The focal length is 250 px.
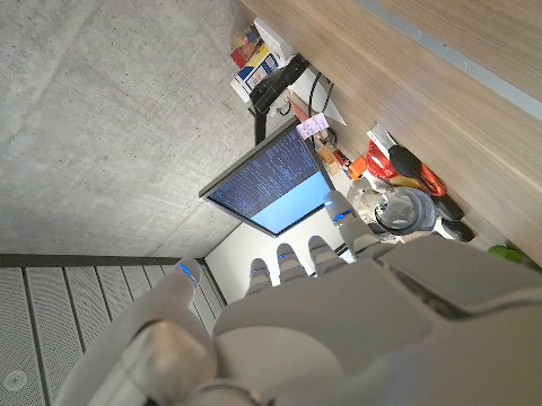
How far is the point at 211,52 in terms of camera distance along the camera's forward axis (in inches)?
44.51

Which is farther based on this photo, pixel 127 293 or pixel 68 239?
pixel 127 293

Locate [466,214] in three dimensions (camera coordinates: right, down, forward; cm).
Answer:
(44.5, 2.7, 63.8)

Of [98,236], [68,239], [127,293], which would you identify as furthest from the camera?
[127,293]

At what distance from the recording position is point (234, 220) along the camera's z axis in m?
2.444

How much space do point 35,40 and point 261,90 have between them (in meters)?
0.743

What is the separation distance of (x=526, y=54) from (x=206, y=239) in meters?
2.315

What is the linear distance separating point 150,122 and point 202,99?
28.1 centimetres

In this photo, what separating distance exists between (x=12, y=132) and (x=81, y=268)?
89.6 cm

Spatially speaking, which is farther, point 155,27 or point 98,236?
point 98,236

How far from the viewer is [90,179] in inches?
45.83

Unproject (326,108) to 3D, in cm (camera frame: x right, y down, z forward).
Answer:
(20.4, -32.8, 100.4)

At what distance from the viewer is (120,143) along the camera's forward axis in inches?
44.54

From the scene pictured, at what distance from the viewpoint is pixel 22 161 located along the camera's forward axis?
2.987ft

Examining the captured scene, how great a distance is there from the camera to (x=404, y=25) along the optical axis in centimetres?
31.3

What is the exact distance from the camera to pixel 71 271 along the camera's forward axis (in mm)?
1366

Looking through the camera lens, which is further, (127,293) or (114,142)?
(127,293)

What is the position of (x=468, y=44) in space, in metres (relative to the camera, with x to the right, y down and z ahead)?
(0.182, -0.136, 0.267)

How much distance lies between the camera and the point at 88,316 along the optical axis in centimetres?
127.7

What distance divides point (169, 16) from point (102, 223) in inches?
43.73

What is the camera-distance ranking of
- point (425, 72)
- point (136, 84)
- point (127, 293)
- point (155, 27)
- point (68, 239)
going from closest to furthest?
point (425, 72) < point (155, 27) < point (136, 84) < point (68, 239) < point (127, 293)

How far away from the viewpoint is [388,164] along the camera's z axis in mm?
725

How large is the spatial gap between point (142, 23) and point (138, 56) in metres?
0.109
